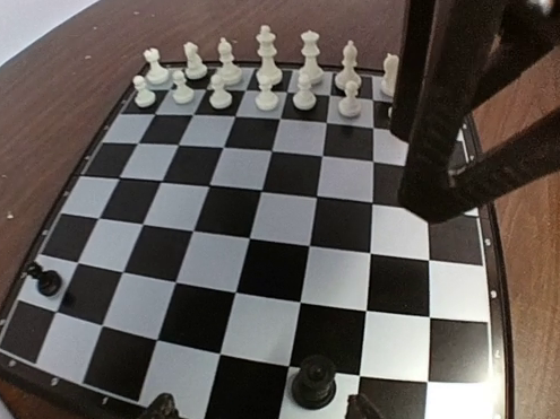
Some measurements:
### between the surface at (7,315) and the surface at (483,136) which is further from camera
the surface at (483,136)

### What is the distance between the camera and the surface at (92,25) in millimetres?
approx. 435 mm

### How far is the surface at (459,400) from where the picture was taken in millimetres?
approx. 143 mm

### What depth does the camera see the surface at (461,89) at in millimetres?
approx. 72 mm

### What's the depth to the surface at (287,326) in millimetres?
approx. 169 mm

